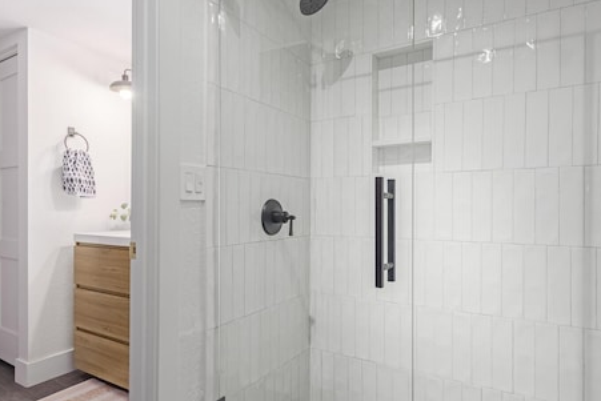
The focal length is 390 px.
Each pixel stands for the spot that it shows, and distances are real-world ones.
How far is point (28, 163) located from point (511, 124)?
8.72 ft

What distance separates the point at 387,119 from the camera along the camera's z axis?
4.98ft

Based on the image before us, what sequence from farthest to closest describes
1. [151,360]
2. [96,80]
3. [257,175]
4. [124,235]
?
1. [96,80]
2. [124,235]
3. [257,175]
4. [151,360]

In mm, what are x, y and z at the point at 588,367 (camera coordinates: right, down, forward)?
(968, 564, 1377)

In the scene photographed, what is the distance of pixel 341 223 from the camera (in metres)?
1.54

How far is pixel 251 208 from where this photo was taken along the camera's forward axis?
1493 mm

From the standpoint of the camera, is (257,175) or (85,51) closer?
(257,175)

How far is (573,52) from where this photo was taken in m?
1.40

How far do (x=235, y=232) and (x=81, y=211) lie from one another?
5.99 feet

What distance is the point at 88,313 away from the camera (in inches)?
94.9

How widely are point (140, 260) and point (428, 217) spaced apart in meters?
1.07

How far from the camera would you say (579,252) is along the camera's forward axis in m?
1.40

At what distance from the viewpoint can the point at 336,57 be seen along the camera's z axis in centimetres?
155

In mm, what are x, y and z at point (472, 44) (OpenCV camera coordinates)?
(648, -592, 1541)

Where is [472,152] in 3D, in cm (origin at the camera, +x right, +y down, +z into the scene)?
(65, -18, 155)

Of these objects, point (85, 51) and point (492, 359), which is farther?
point (85, 51)

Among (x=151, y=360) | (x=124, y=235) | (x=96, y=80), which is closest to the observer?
(x=151, y=360)

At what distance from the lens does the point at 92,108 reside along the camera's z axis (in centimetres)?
280

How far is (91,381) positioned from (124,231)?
40.8 inches

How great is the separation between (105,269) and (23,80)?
4.35 feet

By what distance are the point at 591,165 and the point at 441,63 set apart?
62 centimetres

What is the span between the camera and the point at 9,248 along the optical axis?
2584mm

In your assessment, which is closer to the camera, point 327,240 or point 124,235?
point 327,240
